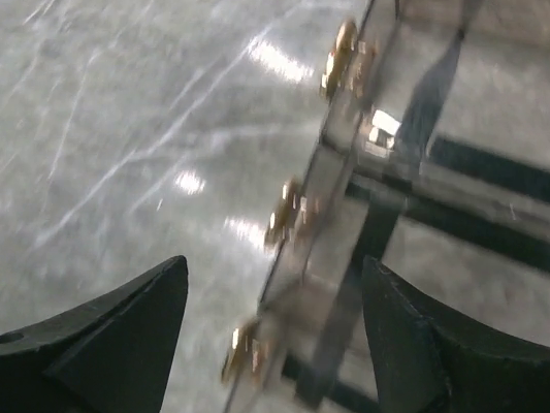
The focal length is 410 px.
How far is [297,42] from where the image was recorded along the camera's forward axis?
0.781ft

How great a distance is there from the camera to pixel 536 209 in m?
0.202

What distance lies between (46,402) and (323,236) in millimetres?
185

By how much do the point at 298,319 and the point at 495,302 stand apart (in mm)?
110

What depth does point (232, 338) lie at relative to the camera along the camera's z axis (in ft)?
0.848

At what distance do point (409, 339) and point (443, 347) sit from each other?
1.7 centimetres

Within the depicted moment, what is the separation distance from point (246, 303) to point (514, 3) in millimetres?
220

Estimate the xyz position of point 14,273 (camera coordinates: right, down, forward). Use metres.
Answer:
(-0.200, 0.051, 0.315)

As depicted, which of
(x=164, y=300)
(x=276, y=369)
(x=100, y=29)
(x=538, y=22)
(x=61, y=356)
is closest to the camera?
(x=61, y=356)

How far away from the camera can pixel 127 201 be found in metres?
0.279

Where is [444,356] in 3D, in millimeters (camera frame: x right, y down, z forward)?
(29, 26, 68)

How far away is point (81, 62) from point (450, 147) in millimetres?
249

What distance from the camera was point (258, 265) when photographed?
25.1 cm

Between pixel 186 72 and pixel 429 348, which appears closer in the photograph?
pixel 429 348

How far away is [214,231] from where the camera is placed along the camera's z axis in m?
0.260

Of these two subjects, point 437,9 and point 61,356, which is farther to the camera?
point 437,9

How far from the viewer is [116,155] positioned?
28.0 cm

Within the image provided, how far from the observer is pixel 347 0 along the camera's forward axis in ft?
0.750

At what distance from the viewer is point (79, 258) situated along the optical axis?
0.294 m

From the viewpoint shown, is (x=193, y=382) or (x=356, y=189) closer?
(x=356, y=189)

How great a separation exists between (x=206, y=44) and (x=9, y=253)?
0.722 ft

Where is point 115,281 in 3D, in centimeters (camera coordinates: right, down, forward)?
(-11.2, 5.2, 28.5)

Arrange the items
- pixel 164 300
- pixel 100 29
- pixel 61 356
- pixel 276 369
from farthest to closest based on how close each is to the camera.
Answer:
pixel 100 29 > pixel 276 369 > pixel 164 300 > pixel 61 356
